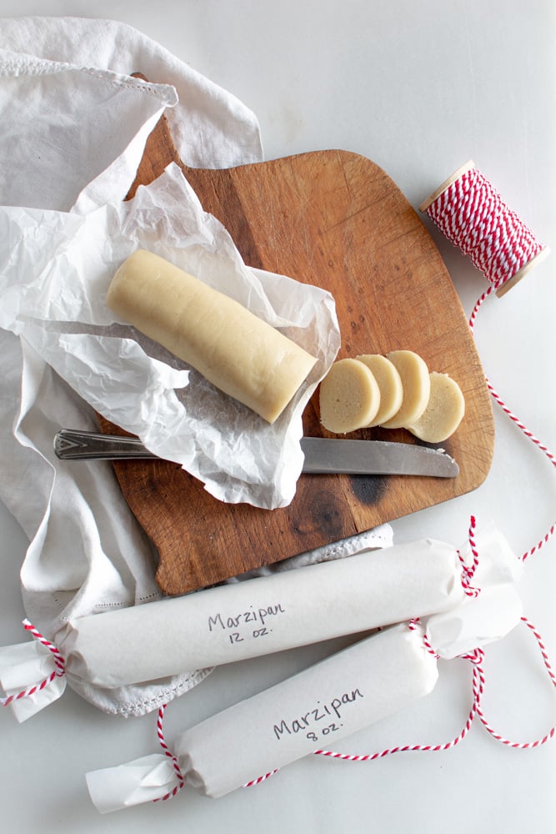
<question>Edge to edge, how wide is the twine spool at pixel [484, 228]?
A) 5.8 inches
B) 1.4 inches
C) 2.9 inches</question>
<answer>B</answer>
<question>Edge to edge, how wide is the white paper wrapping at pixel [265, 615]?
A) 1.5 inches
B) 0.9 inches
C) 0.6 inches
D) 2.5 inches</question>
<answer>A</answer>
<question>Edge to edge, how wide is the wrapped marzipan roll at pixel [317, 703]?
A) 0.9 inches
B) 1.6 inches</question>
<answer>B</answer>
